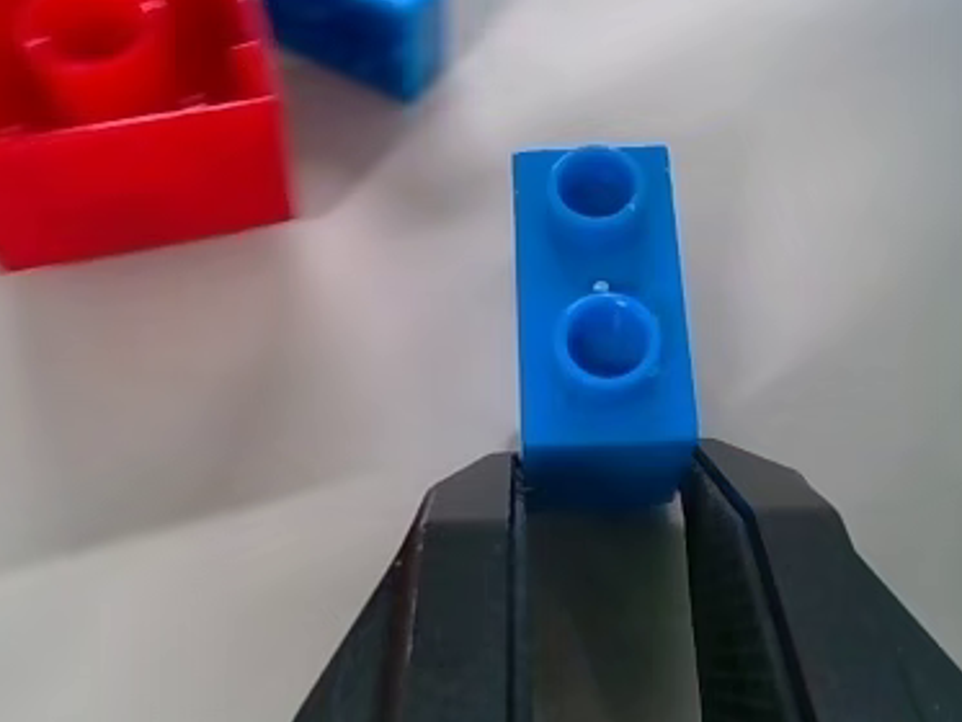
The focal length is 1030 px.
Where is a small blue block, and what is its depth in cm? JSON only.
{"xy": [609, 419], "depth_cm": 9.0}
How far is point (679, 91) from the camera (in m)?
0.129
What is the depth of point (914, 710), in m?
0.065
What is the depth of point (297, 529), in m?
0.104
